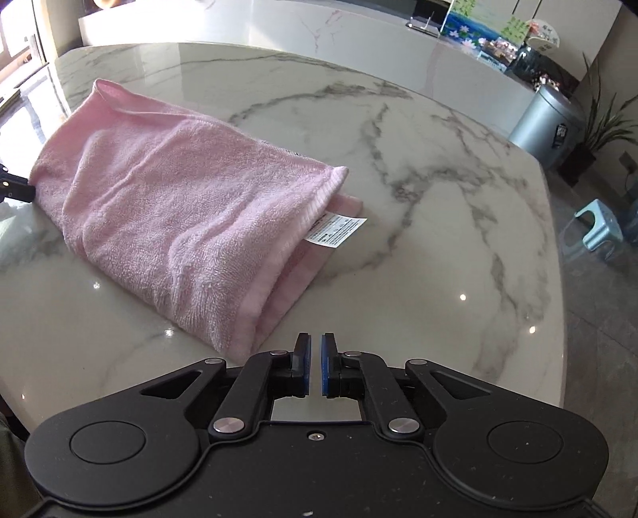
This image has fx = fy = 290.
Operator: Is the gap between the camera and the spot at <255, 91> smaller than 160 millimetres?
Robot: No.
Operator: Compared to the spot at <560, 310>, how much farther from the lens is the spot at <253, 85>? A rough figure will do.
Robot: by 100 millimetres
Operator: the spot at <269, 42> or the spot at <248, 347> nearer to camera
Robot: The nearer one is the spot at <248, 347>.
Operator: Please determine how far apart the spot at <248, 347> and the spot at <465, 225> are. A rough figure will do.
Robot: approx 226 millimetres
